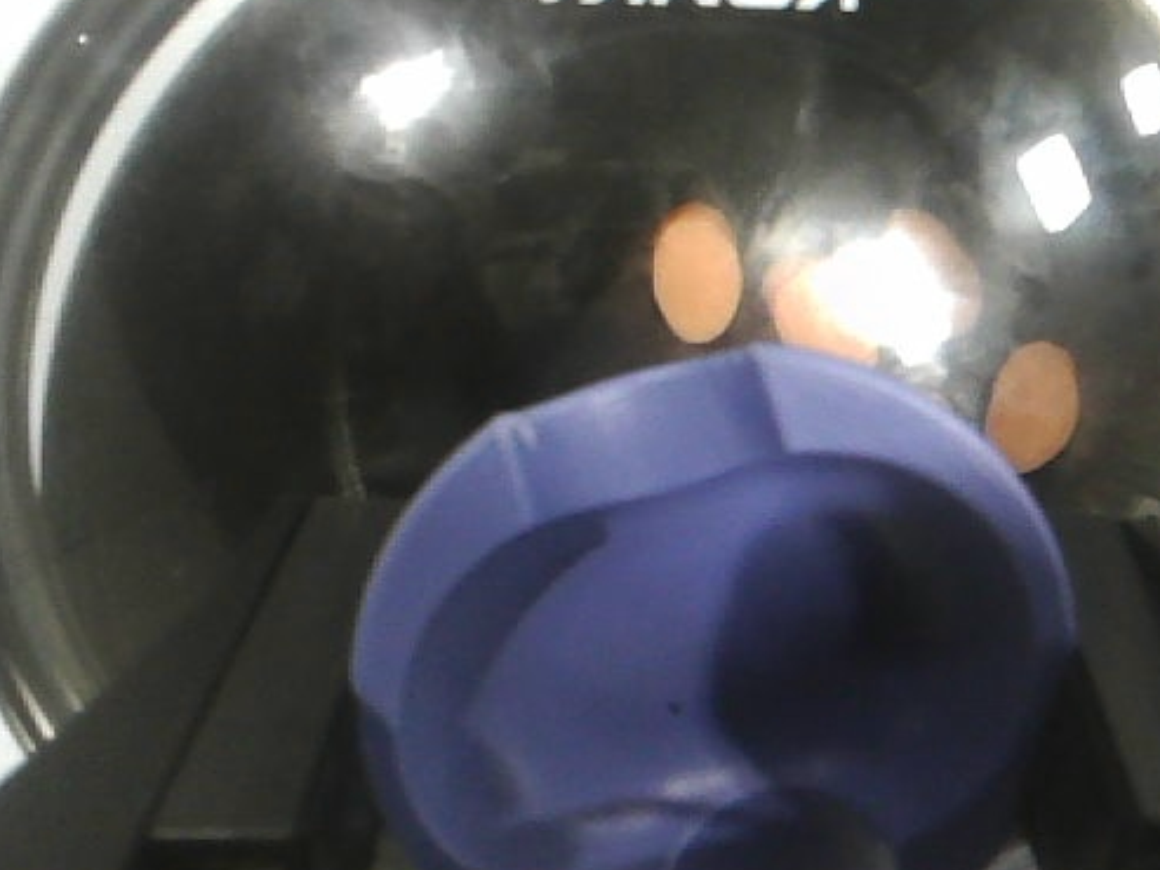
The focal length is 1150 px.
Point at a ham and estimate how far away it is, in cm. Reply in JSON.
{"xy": [697, 273], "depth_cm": 19.5}
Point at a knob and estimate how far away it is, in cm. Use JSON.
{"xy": [707, 640], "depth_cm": 8.7}
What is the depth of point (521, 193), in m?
0.177
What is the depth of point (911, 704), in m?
0.090
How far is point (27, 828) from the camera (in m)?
0.070
